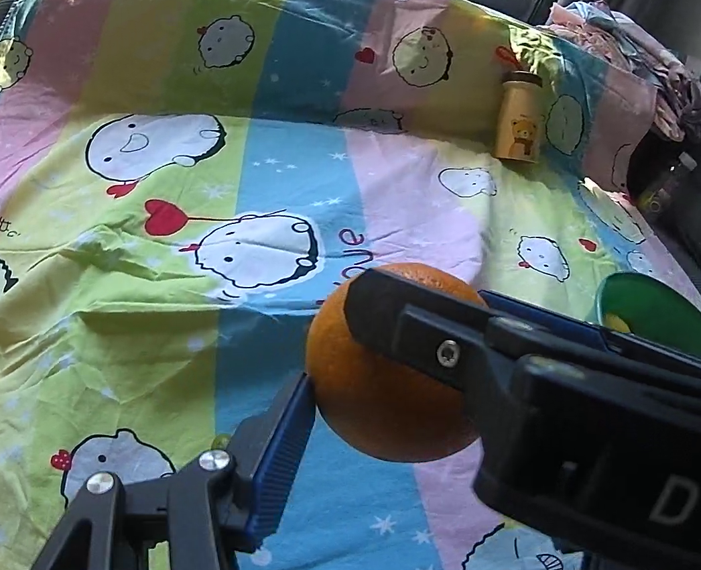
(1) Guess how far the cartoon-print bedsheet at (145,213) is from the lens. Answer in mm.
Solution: 310 mm or so.
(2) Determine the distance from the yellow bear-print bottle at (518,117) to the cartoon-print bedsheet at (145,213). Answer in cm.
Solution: Around 48.5 cm, point to point.
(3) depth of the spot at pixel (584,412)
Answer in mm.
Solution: It's roughly 33 mm from the lens.
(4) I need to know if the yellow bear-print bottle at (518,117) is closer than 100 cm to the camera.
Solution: yes
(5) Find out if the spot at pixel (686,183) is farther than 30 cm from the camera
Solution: yes
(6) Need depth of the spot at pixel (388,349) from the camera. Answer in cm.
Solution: Estimated at 9.1 cm.
